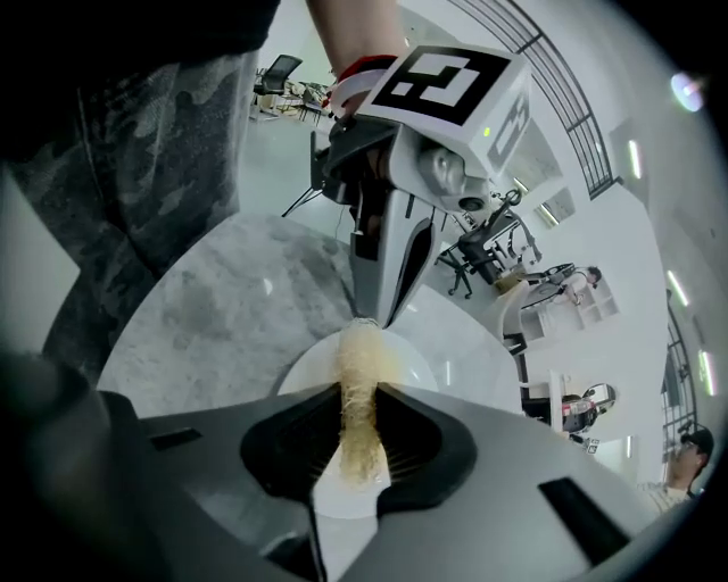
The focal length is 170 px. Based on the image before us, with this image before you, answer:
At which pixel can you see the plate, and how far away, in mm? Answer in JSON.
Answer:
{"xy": [418, 367], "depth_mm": 157}

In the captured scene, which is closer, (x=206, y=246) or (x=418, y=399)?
(x=418, y=399)

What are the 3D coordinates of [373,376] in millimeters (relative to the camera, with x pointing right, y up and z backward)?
(7, -55, -110)

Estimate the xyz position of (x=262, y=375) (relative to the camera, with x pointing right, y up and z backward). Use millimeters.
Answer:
(-68, -55, -101)

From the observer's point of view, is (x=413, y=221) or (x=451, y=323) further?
(x=451, y=323)

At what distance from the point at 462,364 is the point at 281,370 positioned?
0.217 meters

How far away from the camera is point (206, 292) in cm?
10.3

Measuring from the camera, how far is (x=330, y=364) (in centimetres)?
12.6

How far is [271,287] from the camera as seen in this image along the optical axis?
132 mm

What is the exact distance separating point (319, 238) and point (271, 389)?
15.1 cm

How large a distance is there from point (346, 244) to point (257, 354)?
0.474 feet

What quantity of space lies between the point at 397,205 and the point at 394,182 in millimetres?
12

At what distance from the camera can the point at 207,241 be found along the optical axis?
11.8 cm

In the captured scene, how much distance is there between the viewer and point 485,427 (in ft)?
0.133

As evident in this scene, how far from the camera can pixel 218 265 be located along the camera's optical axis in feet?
0.380

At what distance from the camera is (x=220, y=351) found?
0.093 meters

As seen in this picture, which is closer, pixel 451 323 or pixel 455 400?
pixel 455 400

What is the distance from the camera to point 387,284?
0.113m
